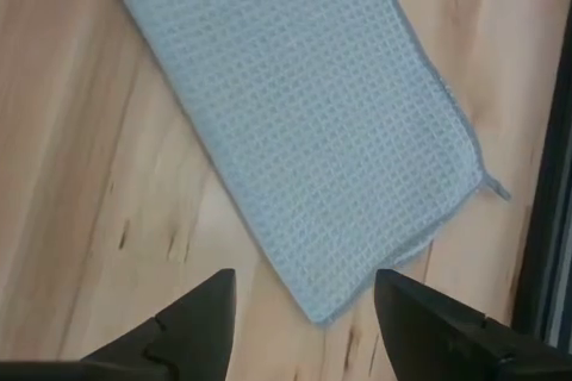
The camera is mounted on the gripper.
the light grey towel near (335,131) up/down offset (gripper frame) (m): 0.018 up
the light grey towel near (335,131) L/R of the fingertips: right
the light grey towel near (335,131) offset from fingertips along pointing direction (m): 0.170
